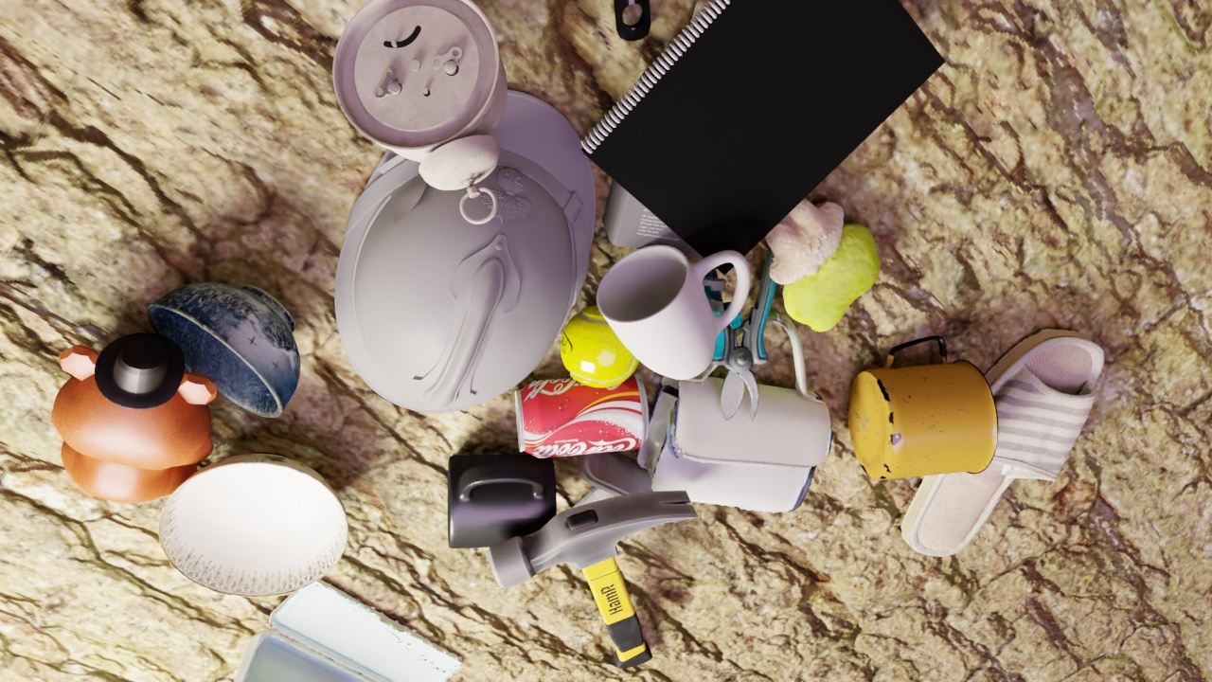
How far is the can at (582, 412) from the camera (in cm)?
72.2
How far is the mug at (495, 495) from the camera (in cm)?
73.0
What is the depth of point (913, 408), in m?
0.716
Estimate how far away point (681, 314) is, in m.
0.603
